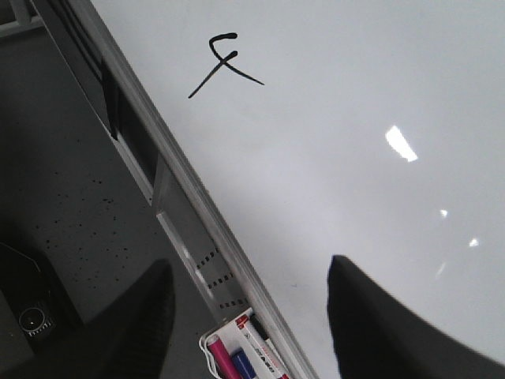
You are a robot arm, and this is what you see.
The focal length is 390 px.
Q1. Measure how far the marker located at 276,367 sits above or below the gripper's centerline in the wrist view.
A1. 278 millimeters down.

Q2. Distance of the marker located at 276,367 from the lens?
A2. 437 millimeters.

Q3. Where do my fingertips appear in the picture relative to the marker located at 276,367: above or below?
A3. Above.

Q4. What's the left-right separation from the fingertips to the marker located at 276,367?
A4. 26 millimeters to the right.

